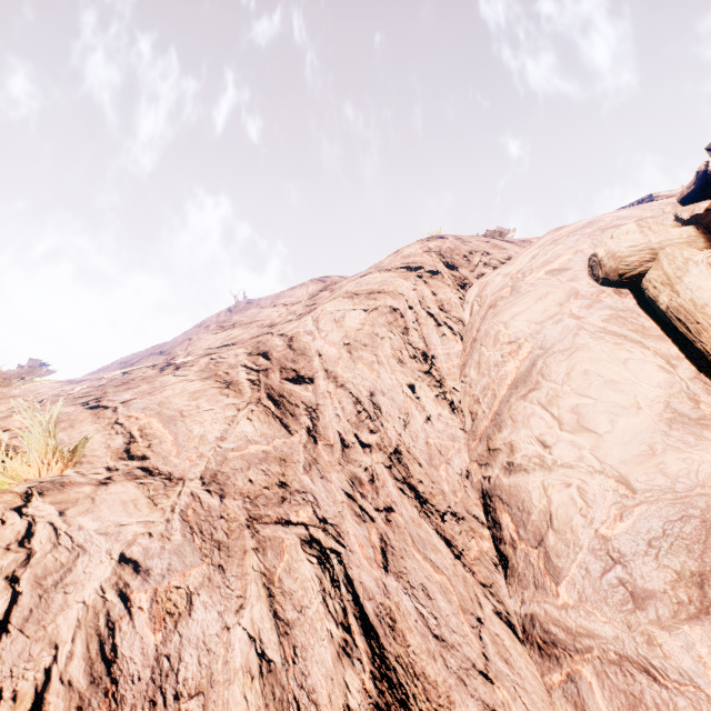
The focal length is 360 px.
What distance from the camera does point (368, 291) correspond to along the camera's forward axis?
4.64m

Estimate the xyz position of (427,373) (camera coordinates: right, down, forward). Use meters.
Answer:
(0.68, 0.17, 3.39)

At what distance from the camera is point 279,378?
10.3 ft

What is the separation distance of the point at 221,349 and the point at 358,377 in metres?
2.22

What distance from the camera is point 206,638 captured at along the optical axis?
1.08 metres

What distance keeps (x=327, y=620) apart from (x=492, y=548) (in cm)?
123

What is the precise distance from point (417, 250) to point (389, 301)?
164 cm

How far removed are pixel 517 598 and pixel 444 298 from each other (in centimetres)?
301

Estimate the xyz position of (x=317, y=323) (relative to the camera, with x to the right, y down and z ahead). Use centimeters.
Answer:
(-44, -36, 407)

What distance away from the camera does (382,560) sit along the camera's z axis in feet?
5.95

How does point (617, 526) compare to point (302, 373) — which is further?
point (302, 373)

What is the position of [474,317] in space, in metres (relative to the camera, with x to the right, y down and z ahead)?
(1.19, -0.38, 3.56)

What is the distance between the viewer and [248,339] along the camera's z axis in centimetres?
504

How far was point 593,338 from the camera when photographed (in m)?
2.36

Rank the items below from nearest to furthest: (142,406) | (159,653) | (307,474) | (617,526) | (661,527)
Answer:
(159,653) → (661,527) → (617,526) → (307,474) → (142,406)

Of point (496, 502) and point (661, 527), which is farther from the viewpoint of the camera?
point (496, 502)

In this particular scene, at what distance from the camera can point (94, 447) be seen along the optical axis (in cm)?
191

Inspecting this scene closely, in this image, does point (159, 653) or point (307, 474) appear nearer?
point (159, 653)

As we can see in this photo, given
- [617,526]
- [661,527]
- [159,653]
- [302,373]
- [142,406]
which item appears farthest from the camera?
[302,373]

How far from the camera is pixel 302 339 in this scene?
3799 millimetres

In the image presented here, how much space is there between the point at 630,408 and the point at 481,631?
4.39 feet

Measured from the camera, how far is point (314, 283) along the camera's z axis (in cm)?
801

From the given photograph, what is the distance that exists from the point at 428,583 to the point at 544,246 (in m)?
3.22
